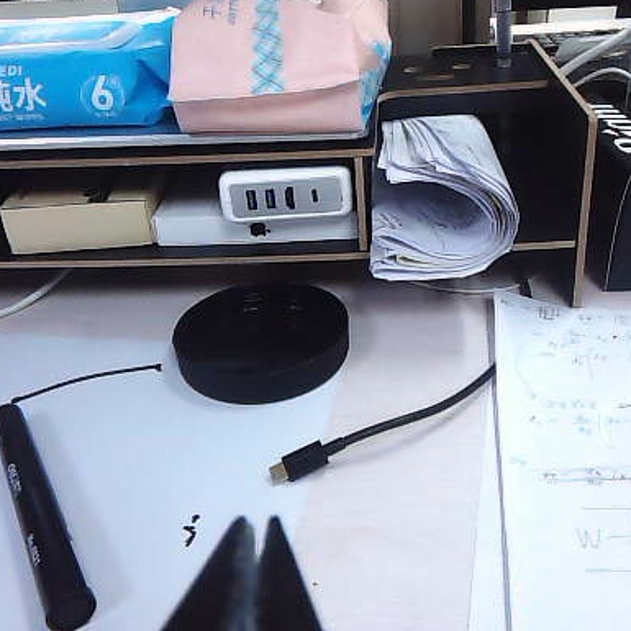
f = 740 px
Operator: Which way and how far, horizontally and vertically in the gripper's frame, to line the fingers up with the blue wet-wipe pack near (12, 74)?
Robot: Move 7.0 inches left and 2.4 inches down.
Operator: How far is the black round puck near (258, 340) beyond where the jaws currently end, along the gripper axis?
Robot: It's 10.4 inches.
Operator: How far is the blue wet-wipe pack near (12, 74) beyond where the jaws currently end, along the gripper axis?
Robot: It's 13.5 inches.
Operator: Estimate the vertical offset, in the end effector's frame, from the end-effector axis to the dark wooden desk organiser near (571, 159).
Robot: Move the gripper 4.4 inches down.
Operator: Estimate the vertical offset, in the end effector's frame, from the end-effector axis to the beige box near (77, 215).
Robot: The gripper should go 5.7 inches down.
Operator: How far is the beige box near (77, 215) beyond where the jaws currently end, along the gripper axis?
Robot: It's 12.9 inches.
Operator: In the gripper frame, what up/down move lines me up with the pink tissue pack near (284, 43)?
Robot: You'd move 1.6 inches down.
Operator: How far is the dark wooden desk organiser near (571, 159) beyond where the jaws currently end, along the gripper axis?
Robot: It's 13.5 inches.
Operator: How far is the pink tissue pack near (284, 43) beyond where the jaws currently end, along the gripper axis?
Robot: It's 13.3 inches.
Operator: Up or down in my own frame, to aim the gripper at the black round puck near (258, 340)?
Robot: Shift down.
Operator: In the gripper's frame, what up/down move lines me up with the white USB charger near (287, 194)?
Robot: Move the gripper 4.8 inches down.
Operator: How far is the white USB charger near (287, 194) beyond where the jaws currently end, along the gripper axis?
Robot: It's 12.5 inches.
